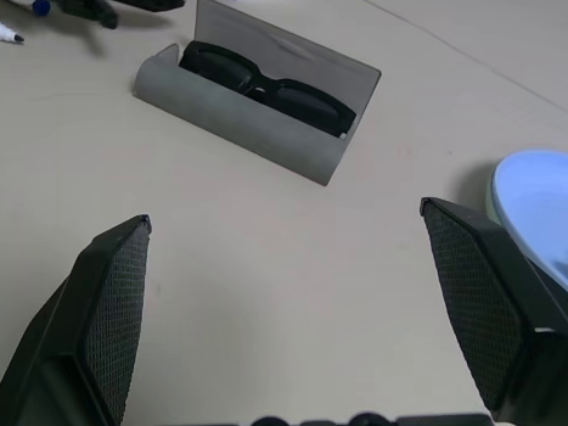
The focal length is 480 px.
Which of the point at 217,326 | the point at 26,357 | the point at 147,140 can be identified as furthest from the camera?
the point at 147,140

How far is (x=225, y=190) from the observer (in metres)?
0.308

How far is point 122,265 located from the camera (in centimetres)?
10.4

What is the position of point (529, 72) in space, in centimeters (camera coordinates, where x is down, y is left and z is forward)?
(-17.1, -29.7, 59.1)

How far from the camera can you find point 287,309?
259mm

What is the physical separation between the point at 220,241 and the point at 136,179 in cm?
6.8

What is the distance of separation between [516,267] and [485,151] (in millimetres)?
373

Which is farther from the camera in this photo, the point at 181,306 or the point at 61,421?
the point at 181,306

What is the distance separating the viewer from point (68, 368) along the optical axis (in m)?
0.079

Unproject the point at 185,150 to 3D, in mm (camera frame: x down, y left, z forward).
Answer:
(-43, 68, 323)

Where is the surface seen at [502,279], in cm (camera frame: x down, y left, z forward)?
(1.2, -4.1, 9.2)

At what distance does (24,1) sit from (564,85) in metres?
0.586

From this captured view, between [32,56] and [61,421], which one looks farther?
[32,56]

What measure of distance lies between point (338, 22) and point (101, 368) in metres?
0.528

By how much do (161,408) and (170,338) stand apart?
3.3 centimetres

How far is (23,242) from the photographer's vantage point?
23.8 cm

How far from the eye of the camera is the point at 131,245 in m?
0.110

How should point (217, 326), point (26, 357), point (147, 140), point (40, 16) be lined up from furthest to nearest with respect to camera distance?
point (40, 16), point (147, 140), point (217, 326), point (26, 357)

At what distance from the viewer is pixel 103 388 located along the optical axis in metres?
0.086

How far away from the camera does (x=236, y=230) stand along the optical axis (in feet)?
0.940

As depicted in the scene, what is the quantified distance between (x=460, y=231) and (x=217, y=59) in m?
0.290

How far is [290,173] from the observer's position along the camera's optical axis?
0.338 m

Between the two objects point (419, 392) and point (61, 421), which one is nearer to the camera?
point (61, 421)
